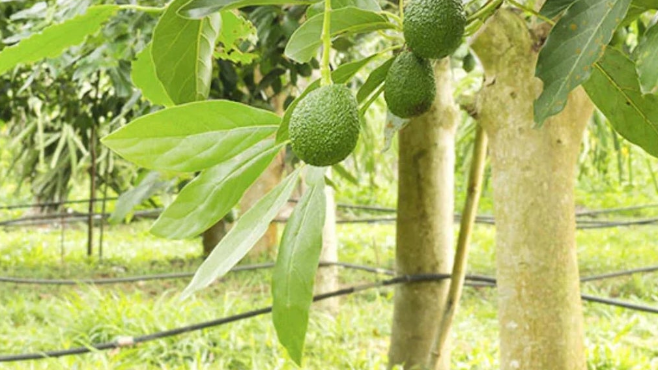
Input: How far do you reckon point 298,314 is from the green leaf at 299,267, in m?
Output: roughly 0.043 meters
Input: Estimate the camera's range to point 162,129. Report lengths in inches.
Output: roughly 58.9 inches
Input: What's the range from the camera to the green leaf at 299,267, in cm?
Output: roughly 145.5 centimeters
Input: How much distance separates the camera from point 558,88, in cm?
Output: roughly 167.4 centimeters
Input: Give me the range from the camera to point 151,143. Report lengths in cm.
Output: roughly 148.8 centimeters
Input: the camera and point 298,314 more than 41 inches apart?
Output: yes
